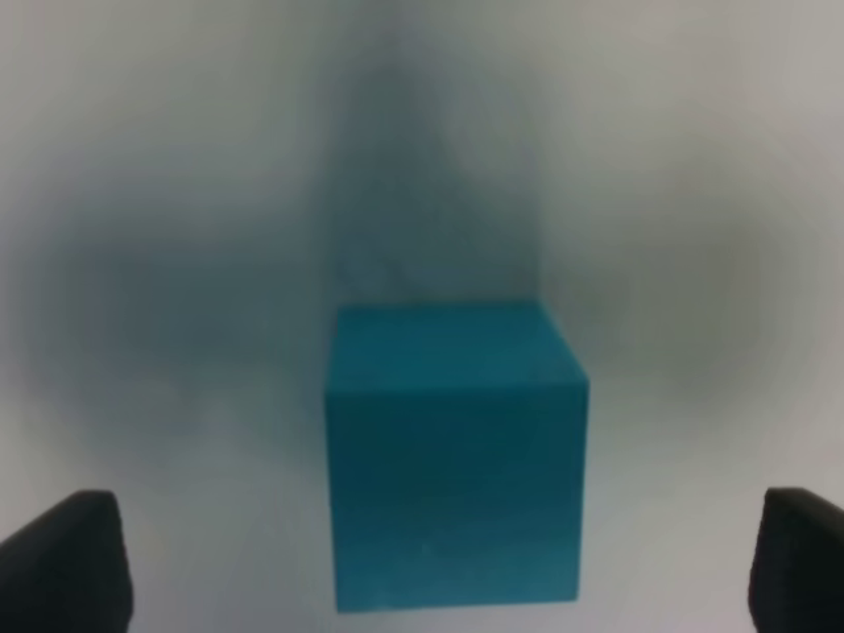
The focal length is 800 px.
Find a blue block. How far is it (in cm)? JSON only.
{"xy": [458, 402], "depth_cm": 12.1}
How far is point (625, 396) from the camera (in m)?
0.167
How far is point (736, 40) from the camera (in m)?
0.144
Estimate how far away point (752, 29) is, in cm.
14.3
